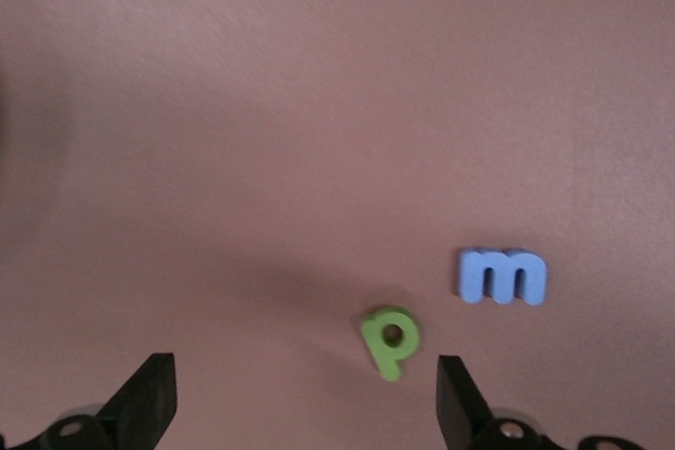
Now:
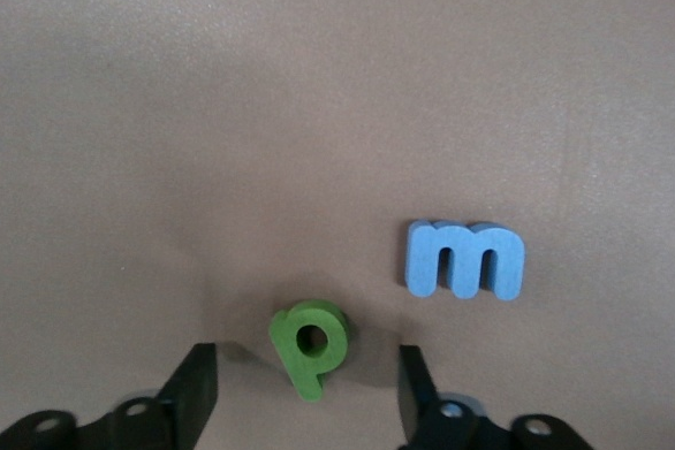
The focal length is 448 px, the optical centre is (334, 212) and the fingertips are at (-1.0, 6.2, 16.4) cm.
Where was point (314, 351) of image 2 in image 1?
[393, 343]
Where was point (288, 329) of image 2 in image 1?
[375, 327]
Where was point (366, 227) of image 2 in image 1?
[430, 253]
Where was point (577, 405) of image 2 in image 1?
[592, 385]
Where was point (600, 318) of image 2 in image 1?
[606, 318]
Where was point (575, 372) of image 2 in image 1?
[588, 359]
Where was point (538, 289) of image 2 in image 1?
[557, 297]
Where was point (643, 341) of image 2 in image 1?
[640, 335]
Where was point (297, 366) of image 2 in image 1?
[381, 354]
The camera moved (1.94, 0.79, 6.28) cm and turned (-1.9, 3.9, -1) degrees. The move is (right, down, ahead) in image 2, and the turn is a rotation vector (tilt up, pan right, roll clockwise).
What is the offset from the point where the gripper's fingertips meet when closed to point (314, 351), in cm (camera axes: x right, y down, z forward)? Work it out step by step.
Match in image 1: (393, 343)
Lens distortion: small
With the camera's turn undone = (393, 343) rotated by (1.9, -3.9, 1) degrees = (360, 327)
Shift in x = 360 - 314 = 46 px
Pixels from centre = 360 - 334 = 26 px
Depth = (focal length × move right - pixels from centre × move ahead) / shift = (448 × 1.94 - 26 × 6.28) / 46 = (869.12 - 163.28) / 46 = 705.84 / 46 = 15.3 cm
Right of the camera = (x - centre x) × depth / focal length = (314 - 334) × 15.3 / 448 = -0.7 cm
Down from the camera = (y - centre y) × depth / focal length = (351 - 212) × 15.3 / 448 = 4.7 cm
From the fingertips = (right, down, depth) - fingertips = (-0.7, 4.7, 15.3) - (-1.0, 6.2, 16.4) = (0.3, -1.5, -1.1) cm
If I closed now, would that point be between the fingertips? maybe
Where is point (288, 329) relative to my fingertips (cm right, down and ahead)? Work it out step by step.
Match in image 1: (375, 327)
Lens distortion: small
With the camera's turn undone = (375, 327) rotated by (1.9, -3.9, 1) degrees = (342, 311)
Shift in x = 342 - 288 = 54 px
Pixels from centre = 342 - 334 = 8 px
Depth = (focal length × move right - pixels from centre × move ahead) / shift = (448 × 1.94 - 8 × 6.28) / 54 = (869.12 - 50.24) / 54 = 818.88 / 54 = 15.2 cm
Right of the camera = (x - centre x) × depth / focal length = (288 - 334) × 15.2 / 448 = -1.6 cm
Down from the camera = (y - centre y) × depth / focal length = (329 - 212) × 15.2 / 448 = 4.0 cm
From the fingertips = (right, down, depth) - fingertips = (-1.6, 4.0, 15.2) - (-1.0, 6.2, 16.4) = (-0.6, -2.2, -1.2) cm
If I closed now, would that point be between the fingertips? no
